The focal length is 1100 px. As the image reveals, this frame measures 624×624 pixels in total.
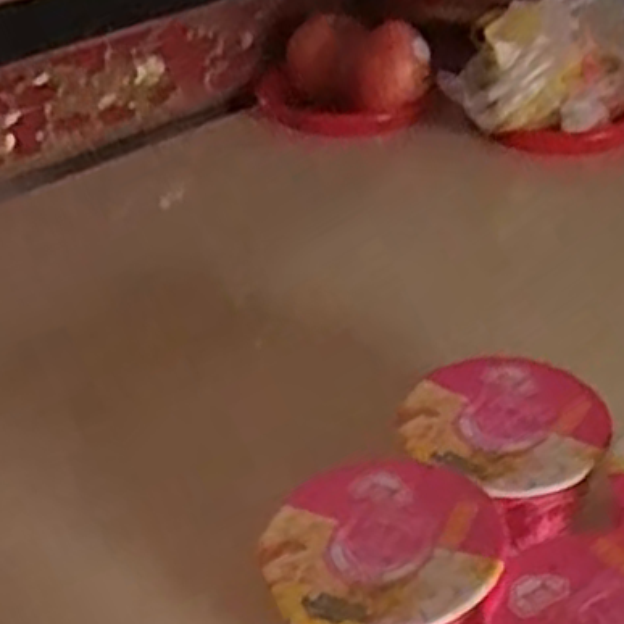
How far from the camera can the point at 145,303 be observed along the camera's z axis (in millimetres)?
980

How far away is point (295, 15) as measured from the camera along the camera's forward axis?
1.052 m

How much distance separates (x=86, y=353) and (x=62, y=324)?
0.032 metres

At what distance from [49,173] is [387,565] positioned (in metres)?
0.609

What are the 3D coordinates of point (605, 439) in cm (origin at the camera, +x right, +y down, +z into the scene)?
(13.5, 5.8, 49.3)

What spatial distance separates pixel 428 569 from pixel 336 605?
0.039 m

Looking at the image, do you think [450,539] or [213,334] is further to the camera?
[213,334]

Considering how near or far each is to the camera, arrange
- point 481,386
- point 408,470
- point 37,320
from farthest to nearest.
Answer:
point 37,320 > point 481,386 > point 408,470

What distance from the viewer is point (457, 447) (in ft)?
1.619

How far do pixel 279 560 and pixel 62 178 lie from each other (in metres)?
0.589

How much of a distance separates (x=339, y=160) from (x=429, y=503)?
0.603 m

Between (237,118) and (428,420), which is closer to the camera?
(428,420)

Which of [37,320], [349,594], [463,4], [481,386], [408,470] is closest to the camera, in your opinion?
[349,594]

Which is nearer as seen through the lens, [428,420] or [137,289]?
[428,420]

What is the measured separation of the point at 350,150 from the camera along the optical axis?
0.998 meters

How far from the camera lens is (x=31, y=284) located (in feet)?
3.101

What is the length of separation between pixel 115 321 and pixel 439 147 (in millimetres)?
323

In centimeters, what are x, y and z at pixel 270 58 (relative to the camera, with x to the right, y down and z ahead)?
(-3.7, -23.6, 107.2)

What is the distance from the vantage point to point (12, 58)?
34.45 inches

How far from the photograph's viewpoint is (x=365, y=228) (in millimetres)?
1007

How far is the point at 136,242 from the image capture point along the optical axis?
981 millimetres

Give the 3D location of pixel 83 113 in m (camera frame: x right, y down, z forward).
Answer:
(-0.188, -0.162, 0.958)

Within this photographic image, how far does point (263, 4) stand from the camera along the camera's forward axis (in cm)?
102.0
